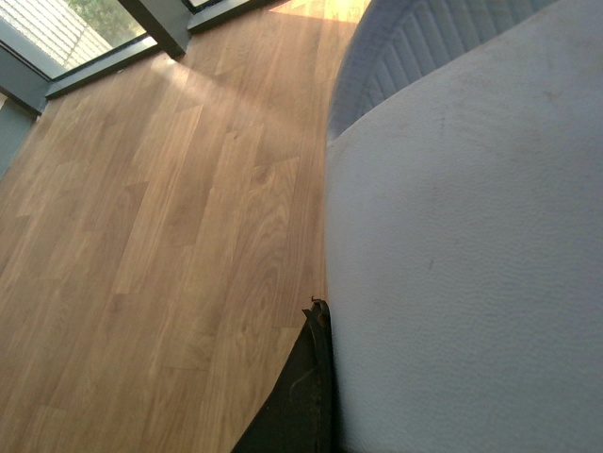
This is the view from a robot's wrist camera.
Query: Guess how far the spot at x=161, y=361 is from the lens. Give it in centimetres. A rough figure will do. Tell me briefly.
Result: The spot at x=161, y=361 has a depth from the camera of 68 centimetres.
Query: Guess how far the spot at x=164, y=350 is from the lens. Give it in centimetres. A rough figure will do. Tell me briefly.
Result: The spot at x=164, y=350 has a depth from the camera of 69 centimetres.
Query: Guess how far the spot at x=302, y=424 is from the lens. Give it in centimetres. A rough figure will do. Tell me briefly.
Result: The spot at x=302, y=424 has a depth from the camera of 6 centimetres.
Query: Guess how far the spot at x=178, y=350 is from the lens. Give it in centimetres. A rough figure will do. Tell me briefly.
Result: The spot at x=178, y=350 has a depth from the camera of 67 centimetres.
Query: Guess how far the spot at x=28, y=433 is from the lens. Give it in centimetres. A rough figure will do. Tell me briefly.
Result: The spot at x=28, y=433 has a depth from the camera of 78 centimetres.
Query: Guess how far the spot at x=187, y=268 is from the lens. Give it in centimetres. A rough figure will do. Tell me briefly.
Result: The spot at x=187, y=268 has a depth from the camera of 76 centimetres.
